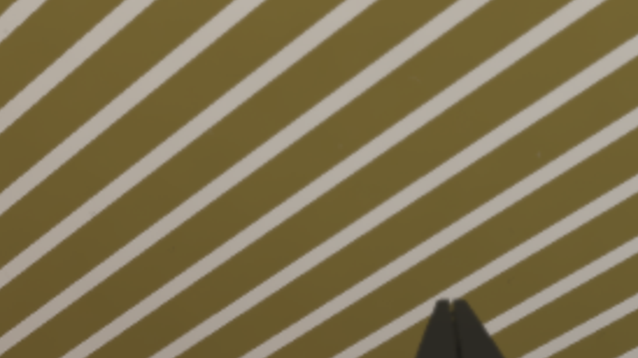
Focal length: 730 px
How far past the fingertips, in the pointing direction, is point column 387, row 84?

2.1 in

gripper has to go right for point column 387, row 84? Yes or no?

no

